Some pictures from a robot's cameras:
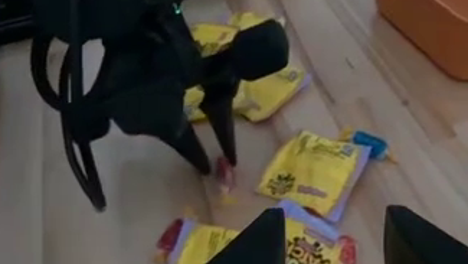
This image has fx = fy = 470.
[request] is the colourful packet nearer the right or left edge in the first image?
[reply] right
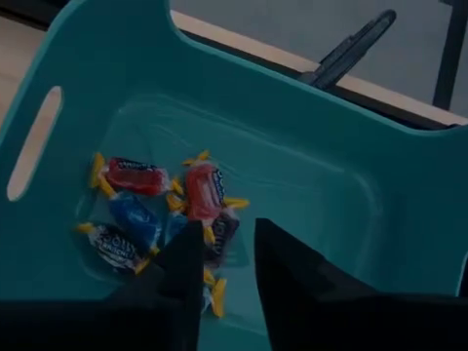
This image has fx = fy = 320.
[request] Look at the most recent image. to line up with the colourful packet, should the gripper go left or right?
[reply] left
